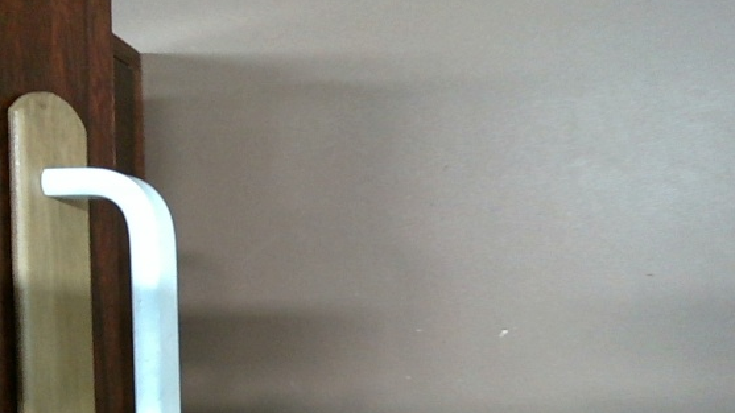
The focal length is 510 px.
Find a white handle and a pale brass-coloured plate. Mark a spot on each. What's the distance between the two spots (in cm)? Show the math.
White handle: at (133, 195), depth ≈ 13.4 cm
Pale brass-coloured plate: at (52, 275), depth ≈ 14.3 cm
Offset across the image ≈ 3.4 cm
Depth offset = 14.3 − 13.4 = 0.9 cm
Distance = √(offset across the image² + depth offset²) = √(3.4² + 0.9²) = 3.5 cm
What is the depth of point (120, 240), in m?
0.176
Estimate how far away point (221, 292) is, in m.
0.289
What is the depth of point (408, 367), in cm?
27.5
